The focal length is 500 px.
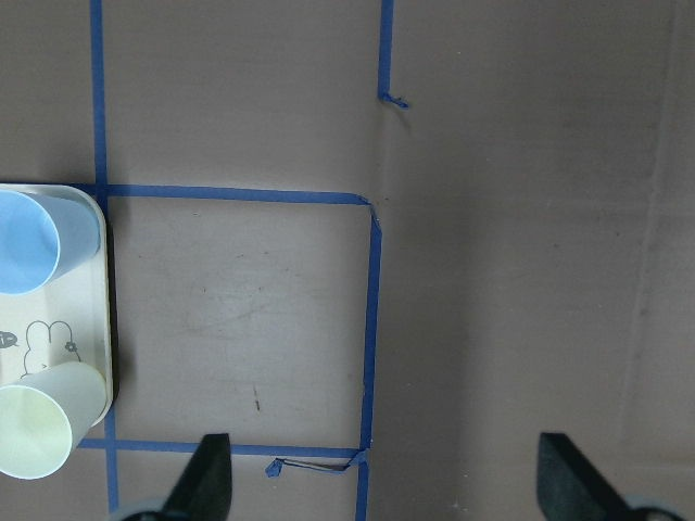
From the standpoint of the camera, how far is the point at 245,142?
430 mm

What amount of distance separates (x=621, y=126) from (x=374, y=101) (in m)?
0.213

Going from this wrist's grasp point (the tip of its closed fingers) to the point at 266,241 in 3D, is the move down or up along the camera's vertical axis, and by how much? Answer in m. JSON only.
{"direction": "up", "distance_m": 0.075}

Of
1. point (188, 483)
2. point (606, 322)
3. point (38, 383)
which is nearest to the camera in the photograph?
point (188, 483)

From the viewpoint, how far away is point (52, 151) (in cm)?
43.2

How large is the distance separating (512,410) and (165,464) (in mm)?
333

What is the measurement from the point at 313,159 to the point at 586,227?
24.7 centimetres

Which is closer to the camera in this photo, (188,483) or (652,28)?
(188,483)

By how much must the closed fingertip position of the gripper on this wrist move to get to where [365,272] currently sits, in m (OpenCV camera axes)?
(0.000, -0.047, 0.288)

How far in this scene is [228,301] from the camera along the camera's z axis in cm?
45.3

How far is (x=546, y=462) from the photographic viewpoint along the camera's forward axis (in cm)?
13.9

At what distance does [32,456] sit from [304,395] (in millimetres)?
231

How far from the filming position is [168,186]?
17.18 inches

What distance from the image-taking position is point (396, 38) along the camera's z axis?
0.416 metres

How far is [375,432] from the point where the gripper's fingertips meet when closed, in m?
0.330

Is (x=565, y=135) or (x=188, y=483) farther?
(x=565, y=135)

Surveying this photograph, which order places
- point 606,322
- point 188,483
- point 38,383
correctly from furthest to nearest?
point 606,322 → point 38,383 → point 188,483

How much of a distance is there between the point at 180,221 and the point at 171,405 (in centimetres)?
17.3

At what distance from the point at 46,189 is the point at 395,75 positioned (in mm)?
316

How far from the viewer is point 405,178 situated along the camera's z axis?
0.435m

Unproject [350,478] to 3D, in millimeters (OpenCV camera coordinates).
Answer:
(-2, 209, 481)

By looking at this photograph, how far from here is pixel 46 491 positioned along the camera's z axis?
48.7 cm

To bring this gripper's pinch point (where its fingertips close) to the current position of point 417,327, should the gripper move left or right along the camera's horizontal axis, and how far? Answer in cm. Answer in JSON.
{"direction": "right", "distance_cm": 4.8}

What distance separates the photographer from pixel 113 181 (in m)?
0.437

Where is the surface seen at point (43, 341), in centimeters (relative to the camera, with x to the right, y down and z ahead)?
(-28.4, 7.5, 46.1)

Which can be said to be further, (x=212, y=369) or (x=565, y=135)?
(x=212, y=369)

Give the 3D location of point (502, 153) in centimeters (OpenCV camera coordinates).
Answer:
(12.9, -9.1, 43.1)
